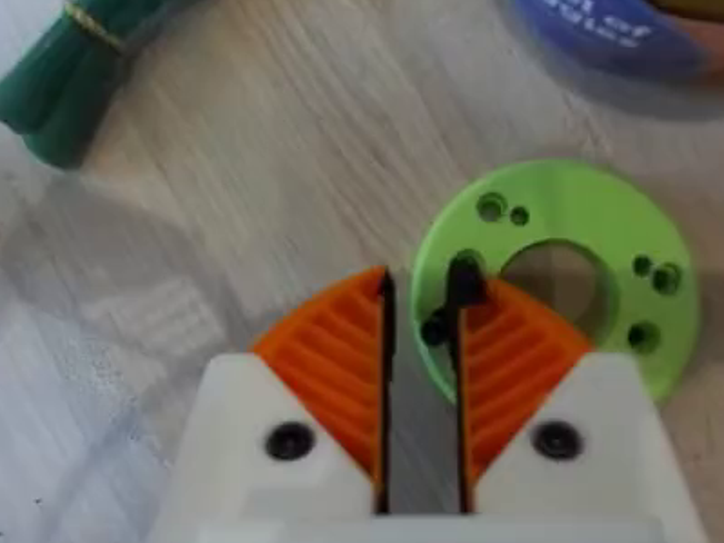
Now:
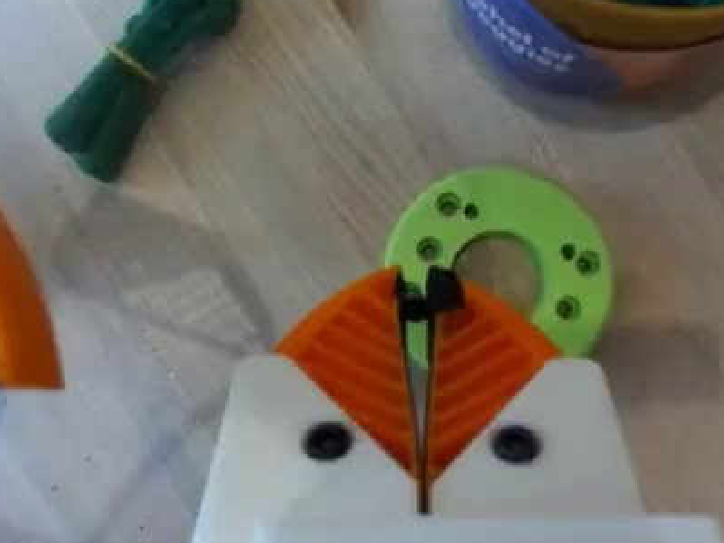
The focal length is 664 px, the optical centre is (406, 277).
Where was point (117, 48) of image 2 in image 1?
[74, 6]
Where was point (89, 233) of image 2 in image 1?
[45, 230]
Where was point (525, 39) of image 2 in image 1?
[583, 4]
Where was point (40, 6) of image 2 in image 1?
out of view
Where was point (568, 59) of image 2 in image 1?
[641, 32]
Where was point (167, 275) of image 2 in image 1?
[135, 283]
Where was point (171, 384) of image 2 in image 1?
[137, 414]
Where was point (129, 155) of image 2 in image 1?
[94, 137]
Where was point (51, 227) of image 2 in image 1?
[0, 222]
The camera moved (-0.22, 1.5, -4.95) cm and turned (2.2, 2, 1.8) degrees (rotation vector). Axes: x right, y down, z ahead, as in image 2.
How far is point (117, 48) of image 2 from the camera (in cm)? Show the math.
Match in image 1: (74, 6)
Lens distortion: small
Corrected for the turn = (74, 6) rotated by (-2.2, -2, -1.8) degrees = (42, 42)
Shift in x = 42 − 117 = -75 px
Pixels from centre = 42 − 406 = -364 px
Depth = (focal length × move right − pixels from centre × move ahead) / shift = (664 × (-0.22) − (-364) × (-4.95)) / (-75) = (-146.08 − 1801.8) / (-75) = -1947.88 / (-75) = 26.0 cm
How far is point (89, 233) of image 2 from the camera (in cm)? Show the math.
Match in image 1: (45, 230)
Lens distortion: small
Corrected for the turn = (45, 230) rotated by (-2.2, -2, -1.8) degrees = (14, 267)
Shift in x = 14 − 89 = -75 px
Pixels from centre = 14 − 406 = -392 px
Depth = (focal length × move right − pixels from centre × move ahead) / shift = (664 × (-0.22) − (-392) × (-4.95)) / (-75) = (-146.08 − 1940.4) / (-75) = -2086.48 / (-75) = 27.8 cm
